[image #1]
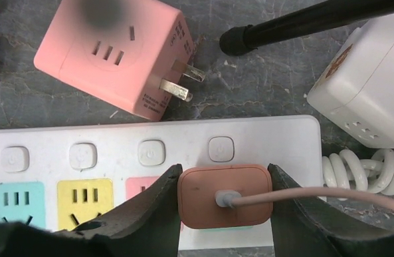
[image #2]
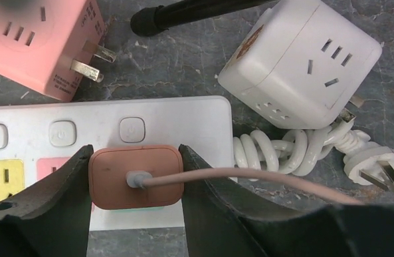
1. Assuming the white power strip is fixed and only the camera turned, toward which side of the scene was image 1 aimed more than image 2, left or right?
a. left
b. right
a. left
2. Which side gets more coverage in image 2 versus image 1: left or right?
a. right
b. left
a. right
